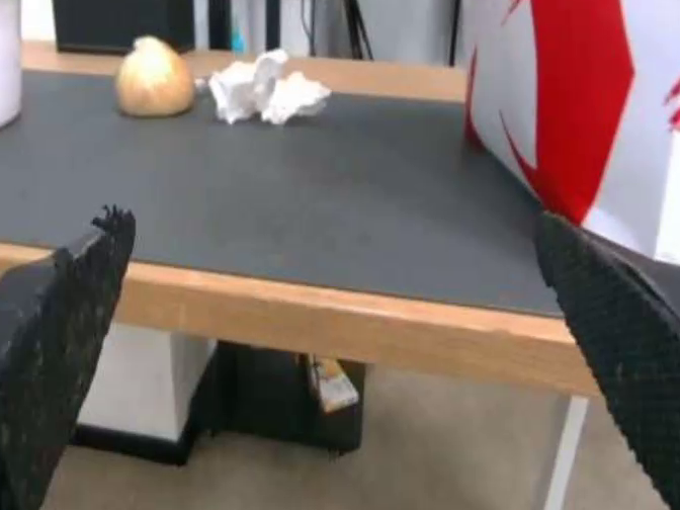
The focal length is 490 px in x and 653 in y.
The 3D distance between point x=135, y=19 and point x=331, y=269 comes to 0.68 m.
Along the camera's viewing axis, point x=509, y=311 is 0.24 m out.
The distance from point x=441, y=146 to point x=293, y=433 is 0.91 m.
The camera sees point x=135, y=19 at a depth of 0.78 m.
Point x=416, y=207 sits 0.33 m from the camera.
The straight-line distance between point x=509, y=311 and point x=416, y=207 is 0.11 m.
